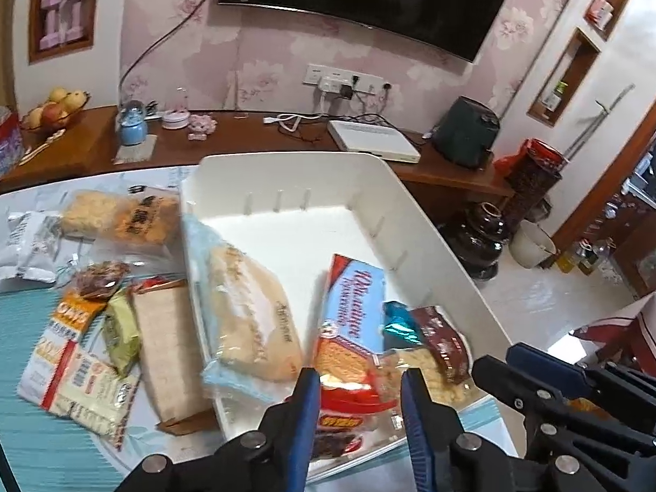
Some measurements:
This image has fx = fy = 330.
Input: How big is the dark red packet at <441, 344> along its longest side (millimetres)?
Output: Probably 80 millimetres.
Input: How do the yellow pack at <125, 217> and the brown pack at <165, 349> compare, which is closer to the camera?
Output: That would be the brown pack.
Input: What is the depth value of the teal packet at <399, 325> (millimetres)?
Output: Approximately 305 millimetres.
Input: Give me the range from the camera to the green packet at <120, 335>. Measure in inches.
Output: Depth: 8.5 inches.
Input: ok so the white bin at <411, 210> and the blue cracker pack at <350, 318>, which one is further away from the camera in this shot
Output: The white bin, it's more distant.
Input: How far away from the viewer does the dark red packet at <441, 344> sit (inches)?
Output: I'd say 11.4 inches.
